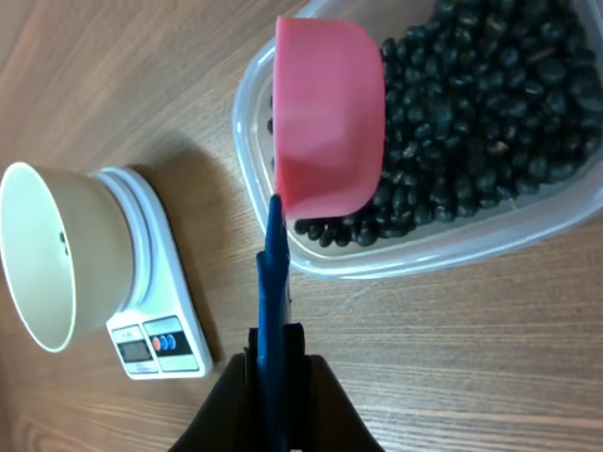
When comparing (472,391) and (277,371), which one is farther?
(472,391)

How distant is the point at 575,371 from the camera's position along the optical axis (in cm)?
20.1

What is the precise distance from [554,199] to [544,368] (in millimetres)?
113

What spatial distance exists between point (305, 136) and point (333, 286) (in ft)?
0.550

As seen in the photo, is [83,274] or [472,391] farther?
[83,274]

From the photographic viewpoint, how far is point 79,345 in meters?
0.565

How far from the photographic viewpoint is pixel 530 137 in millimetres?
166

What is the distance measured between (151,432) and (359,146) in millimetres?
480

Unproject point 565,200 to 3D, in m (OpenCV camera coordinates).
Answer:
(0.085, -0.008, 0.134)

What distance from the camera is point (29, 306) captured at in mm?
388

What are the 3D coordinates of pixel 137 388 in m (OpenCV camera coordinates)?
(-0.196, 0.195, 0.476)

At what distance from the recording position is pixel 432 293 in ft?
0.779

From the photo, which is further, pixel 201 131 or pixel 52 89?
pixel 52 89

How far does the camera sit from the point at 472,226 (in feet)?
0.513

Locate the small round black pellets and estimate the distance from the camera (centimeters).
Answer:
[486, 113], 18.2 centimeters

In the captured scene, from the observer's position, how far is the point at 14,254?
394 mm

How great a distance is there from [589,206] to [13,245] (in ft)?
1.516

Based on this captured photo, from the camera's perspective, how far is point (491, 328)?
0.221 metres
